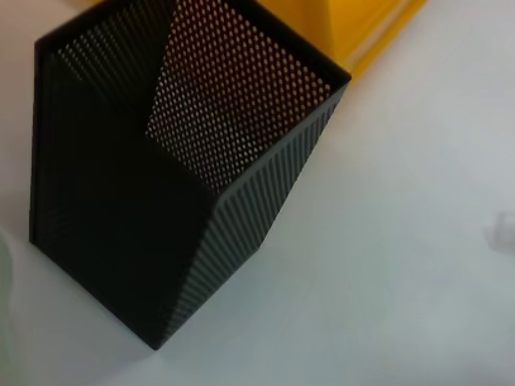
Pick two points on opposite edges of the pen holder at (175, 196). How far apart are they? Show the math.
Actual size: about 12.7 cm
Edge pixels: (49, 257), (265, 10)
Size in pixels = sqrt((265 - 49)^2 + (257 - 10)^2) = 328 px
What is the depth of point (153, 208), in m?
0.237
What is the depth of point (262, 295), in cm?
33.0
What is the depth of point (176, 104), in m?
0.311
